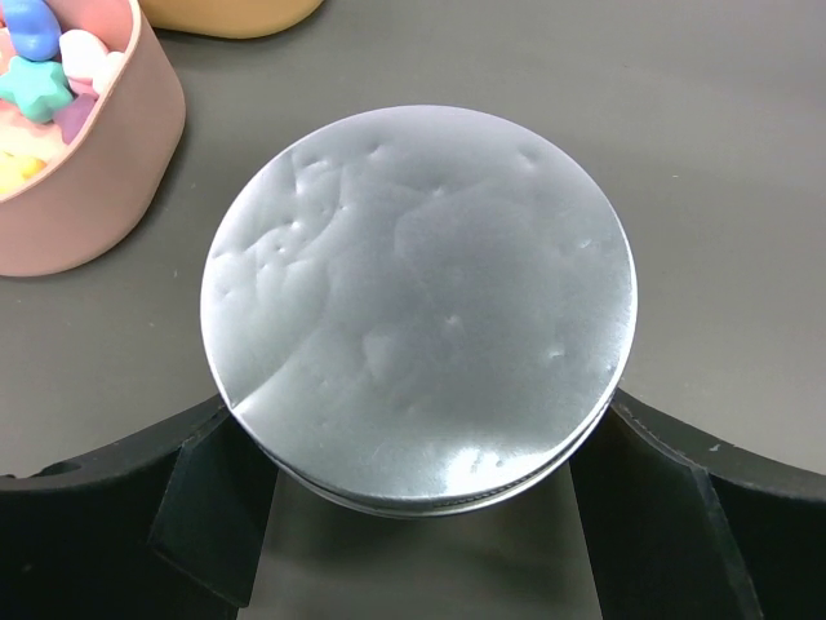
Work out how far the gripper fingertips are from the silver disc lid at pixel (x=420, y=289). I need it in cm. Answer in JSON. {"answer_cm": 6.3}
